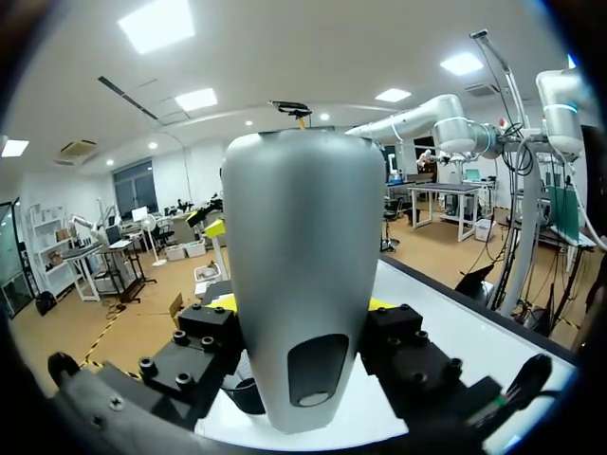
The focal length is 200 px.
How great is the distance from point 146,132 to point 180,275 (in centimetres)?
281.5

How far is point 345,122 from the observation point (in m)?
5.028

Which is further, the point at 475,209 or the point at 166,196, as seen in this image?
the point at 166,196

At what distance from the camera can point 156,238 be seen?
3569 millimetres

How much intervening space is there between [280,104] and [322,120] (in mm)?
3833

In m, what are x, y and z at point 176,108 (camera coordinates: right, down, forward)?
(-2.045, -1.821, 2.390)

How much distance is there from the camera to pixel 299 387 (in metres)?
0.069

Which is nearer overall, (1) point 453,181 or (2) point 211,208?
(2) point 211,208

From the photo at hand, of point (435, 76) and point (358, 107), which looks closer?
point (435, 76)

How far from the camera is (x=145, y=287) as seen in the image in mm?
2117

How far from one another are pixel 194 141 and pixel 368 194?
5416mm

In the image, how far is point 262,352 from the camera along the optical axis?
0.070 m

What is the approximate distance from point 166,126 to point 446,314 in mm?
4357

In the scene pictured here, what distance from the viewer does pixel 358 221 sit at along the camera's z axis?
6.0 centimetres

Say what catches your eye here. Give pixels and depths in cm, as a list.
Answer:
- probe [299,275]: 6.0 cm

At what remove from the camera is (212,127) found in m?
3.682

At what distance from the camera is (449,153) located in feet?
1.612

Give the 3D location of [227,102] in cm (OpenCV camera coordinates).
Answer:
(-131.8, -204.6, 285.8)
